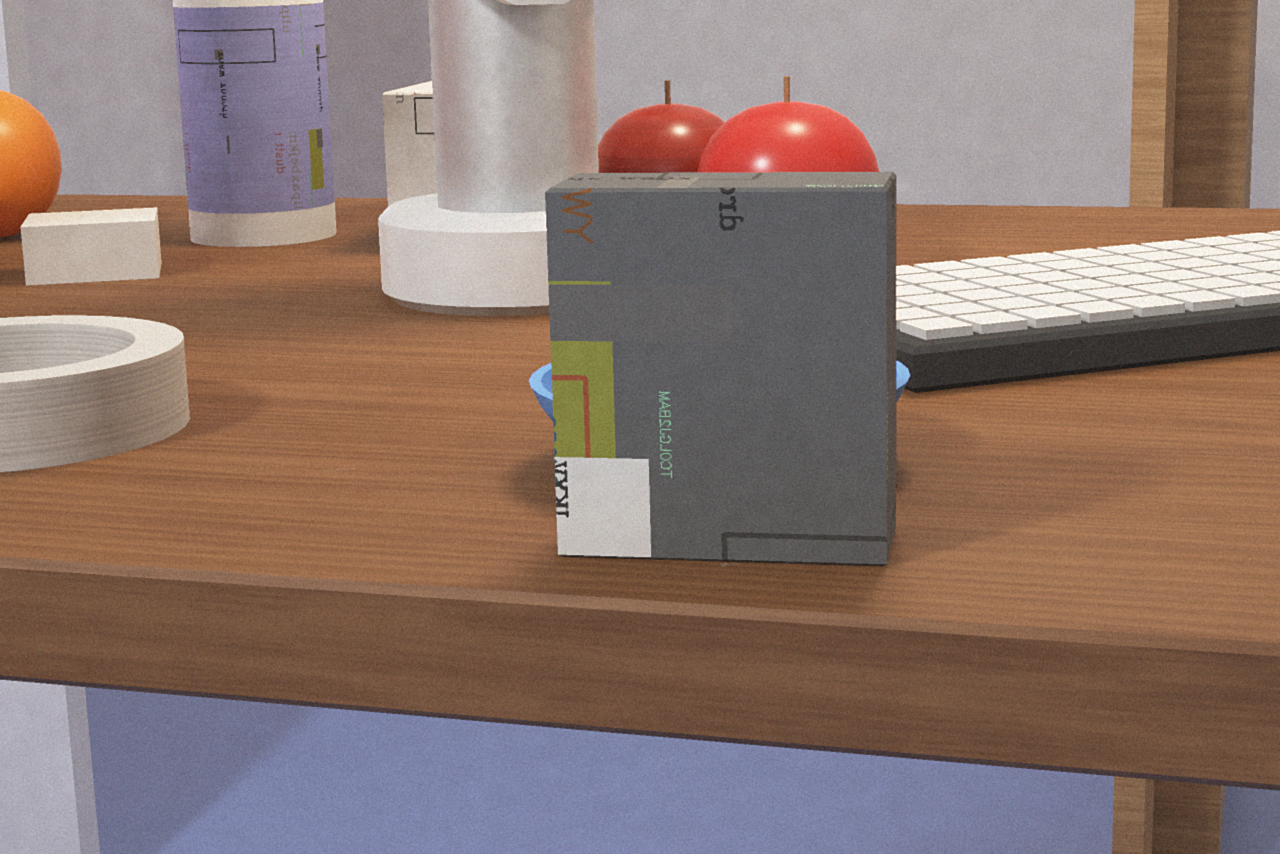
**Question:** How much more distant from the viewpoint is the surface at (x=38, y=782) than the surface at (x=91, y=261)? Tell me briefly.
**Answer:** by 146 cm

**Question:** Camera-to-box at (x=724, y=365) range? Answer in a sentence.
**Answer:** I'd estimate 46 cm.

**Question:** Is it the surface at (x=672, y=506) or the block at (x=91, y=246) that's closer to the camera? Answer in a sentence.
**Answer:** The surface at (x=672, y=506) is in front.

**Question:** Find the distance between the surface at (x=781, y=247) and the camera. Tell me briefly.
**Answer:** Approximately 45 cm.

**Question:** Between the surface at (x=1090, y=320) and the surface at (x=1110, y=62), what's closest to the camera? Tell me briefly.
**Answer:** the surface at (x=1090, y=320)

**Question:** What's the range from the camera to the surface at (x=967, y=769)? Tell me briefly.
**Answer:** Around 270 cm.

